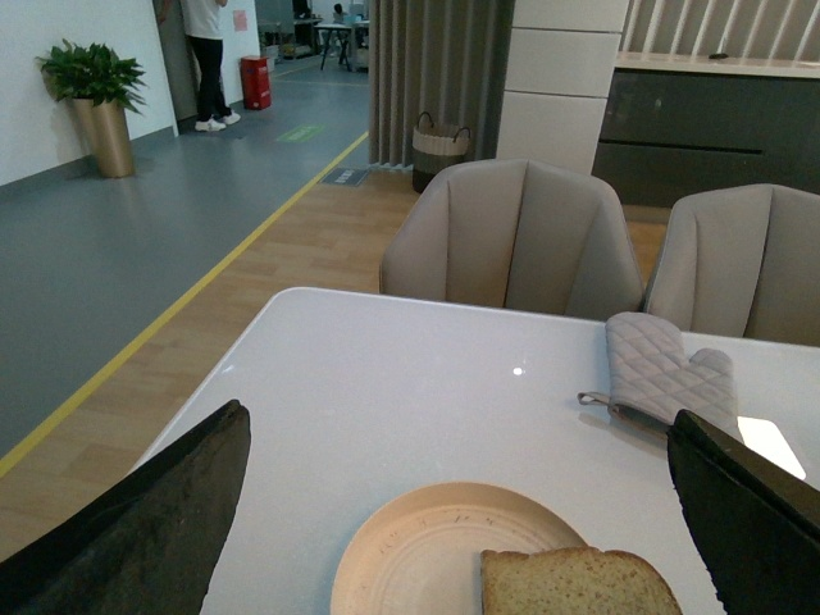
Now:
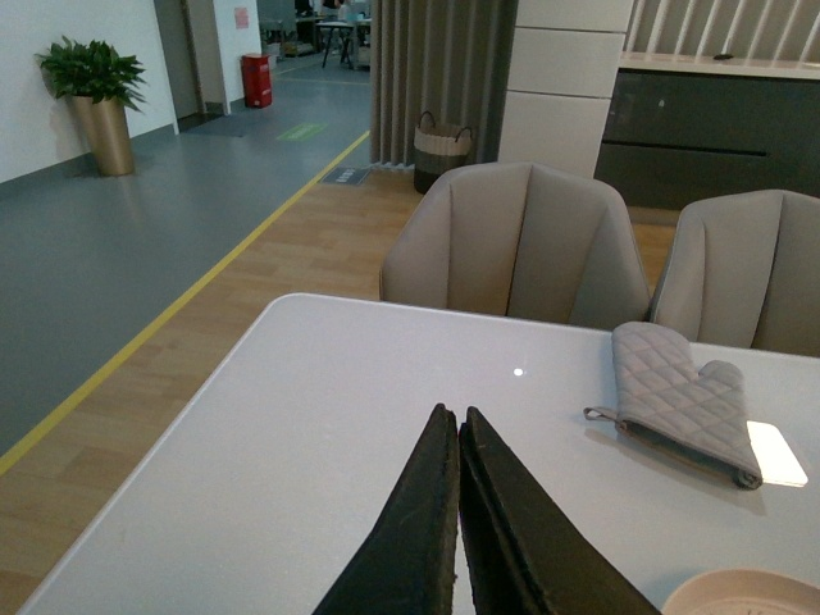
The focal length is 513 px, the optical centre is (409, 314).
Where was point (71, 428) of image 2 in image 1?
[75, 425]
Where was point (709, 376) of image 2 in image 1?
[699, 362]
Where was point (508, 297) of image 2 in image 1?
[505, 290]
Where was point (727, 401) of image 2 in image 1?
[716, 386]
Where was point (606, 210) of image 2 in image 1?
[600, 205]
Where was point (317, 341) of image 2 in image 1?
[319, 333]
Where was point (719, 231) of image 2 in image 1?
[710, 224]
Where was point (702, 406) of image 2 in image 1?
[693, 391]
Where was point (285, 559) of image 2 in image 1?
[290, 535]
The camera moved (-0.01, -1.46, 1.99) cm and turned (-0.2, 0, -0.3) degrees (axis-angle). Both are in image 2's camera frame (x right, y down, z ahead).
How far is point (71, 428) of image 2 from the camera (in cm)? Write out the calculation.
Match in image 1: (75, 425)
Lens distortion: small
Without the rotation = (75, 425) rotated by (0.2, 0, 0.3) degrees = (75, 421)
Shift in y = 421 - 428 = -7 px, too small to triangulate
Estimated depth ≈ 149.6 cm
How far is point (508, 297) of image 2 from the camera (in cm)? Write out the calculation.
Match in image 1: (505, 290)
Lens distortion: small
Without the rotation = (505, 290) rotated by (0.2, 0, 0.3) degrees = (505, 289)
Shift in y = 289 - 297 = -8 px, too small to triangulate
Estimated depth ≈ 95.1 cm
